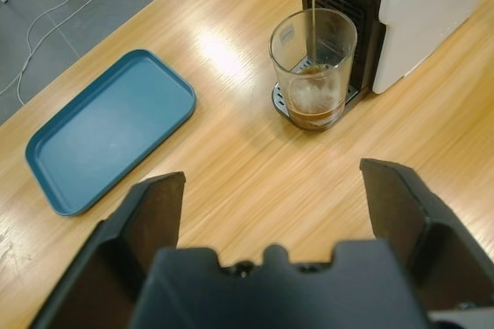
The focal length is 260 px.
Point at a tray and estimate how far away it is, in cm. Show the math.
Position in the image: (104, 131)
Edge pixels: (42, 188), (172, 71)
Span in the image = √((172 - 42)² + (188 - 71)²) = 175 px
Physical span ≈ 24.1 cm
Depth = focal length × physical span / span in the image = 260 × 24.1 / 175 = 35.8 cm
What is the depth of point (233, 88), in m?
0.352
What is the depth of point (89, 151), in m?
0.363
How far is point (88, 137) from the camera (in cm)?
37.1
